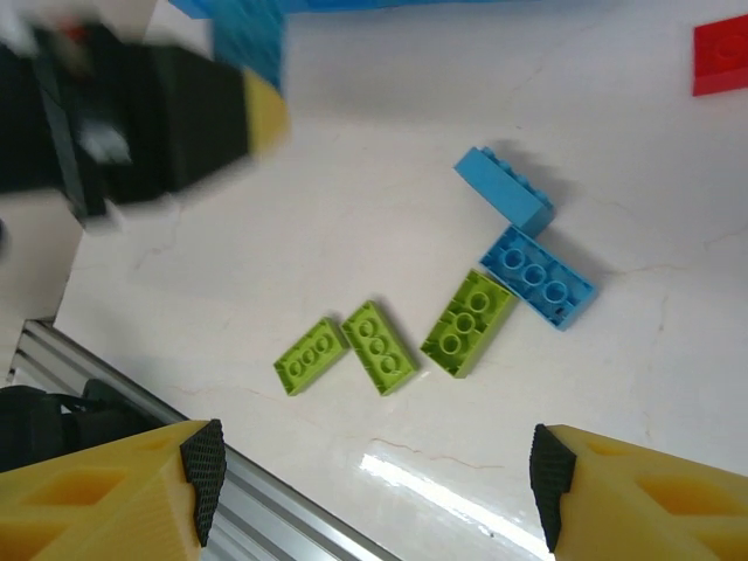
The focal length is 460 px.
<question>right of the claw: the red lego? Return a boolean.</question>
<answer>True</answer>
<question>right of the claw: the lime green brick near (x=323, y=345)? Return a boolean.</question>
<answer>False</answer>
<question>right of the claw: the blue brick near (x=544, y=281)? Return a boolean.</question>
<answer>True</answer>
<question>With 10 in more along my pointing direction, would I still be short of the blue brick near (x=544, y=281)? Return a boolean.</question>
<answer>False</answer>
<question>Along the gripper's forward direction, how far do the fingertips have left to the lime green brick near (x=323, y=345) in inches?</question>
<answer>9.1</answer>
<question>Looking at the wrist feed, should the fingers be moved up or down to point at the red lego?</question>
<answer>up</answer>
